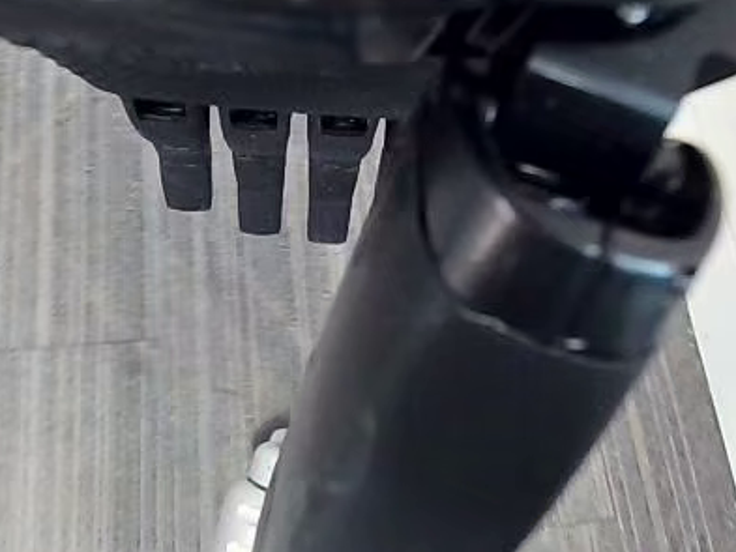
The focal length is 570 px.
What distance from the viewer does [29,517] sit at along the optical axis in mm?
555

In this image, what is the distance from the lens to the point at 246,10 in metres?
0.05

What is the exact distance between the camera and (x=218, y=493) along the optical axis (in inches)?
22.88

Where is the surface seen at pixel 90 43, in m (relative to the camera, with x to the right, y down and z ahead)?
(-0.028, -0.023, 0.054)

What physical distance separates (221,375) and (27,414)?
7.65 inches

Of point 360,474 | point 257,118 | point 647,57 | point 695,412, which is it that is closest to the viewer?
point 647,57

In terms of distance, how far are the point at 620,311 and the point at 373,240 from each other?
1.03 inches

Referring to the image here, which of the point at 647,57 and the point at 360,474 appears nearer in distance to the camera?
the point at 647,57

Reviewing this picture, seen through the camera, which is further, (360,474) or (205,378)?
(205,378)

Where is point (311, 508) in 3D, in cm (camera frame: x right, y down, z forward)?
(-0.8, 3.2, 8.2)

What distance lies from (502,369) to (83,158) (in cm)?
67.8

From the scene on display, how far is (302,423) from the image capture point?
83 millimetres

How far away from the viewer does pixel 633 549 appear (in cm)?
61.7

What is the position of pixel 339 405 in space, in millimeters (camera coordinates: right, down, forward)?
(-4, 16, 71)

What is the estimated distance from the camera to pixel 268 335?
61.8cm

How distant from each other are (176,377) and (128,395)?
51mm

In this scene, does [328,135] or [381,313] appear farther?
[328,135]

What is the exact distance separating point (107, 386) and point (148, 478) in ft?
0.33

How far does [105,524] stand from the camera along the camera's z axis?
22.18 inches

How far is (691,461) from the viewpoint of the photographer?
64.4 cm

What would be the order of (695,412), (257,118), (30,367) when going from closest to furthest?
(257,118) → (30,367) → (695,412)

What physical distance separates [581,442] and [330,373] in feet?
0.10

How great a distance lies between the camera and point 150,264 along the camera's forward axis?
0.62 meters
